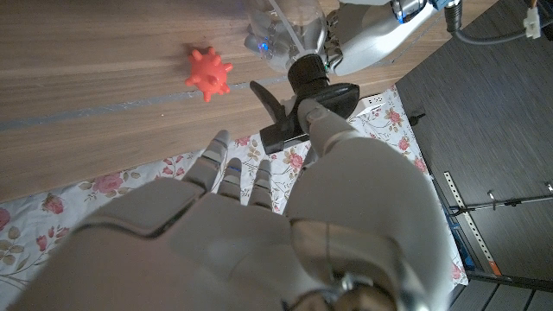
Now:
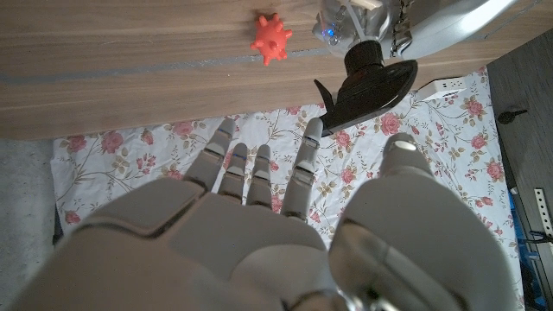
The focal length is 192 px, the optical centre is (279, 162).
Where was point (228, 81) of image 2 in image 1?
[163, 122]
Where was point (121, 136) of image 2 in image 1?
[7, 212]
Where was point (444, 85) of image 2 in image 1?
[370, 101]
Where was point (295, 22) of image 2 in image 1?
[233, 55]
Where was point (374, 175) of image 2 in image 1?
hidden
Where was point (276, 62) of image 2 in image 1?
[218, 96]
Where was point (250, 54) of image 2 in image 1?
[186, 91]
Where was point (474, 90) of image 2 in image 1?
[391, 103]
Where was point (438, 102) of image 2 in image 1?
[368, 116]
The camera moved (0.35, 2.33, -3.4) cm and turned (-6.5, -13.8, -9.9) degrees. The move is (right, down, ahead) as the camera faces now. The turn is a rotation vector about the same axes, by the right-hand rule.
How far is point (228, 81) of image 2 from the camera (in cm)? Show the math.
Same point in image 1: (163, 122)
Lens distortion: small, but non-square pixels can throw off triangulation
Depth by eye ~ 45.5 cm
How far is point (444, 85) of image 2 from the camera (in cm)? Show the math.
Same point in image 1: (370, 101)
Lens distortion: small, but non-square pixels can throw off triangulation
Depth by eye ~ 70.8 cm
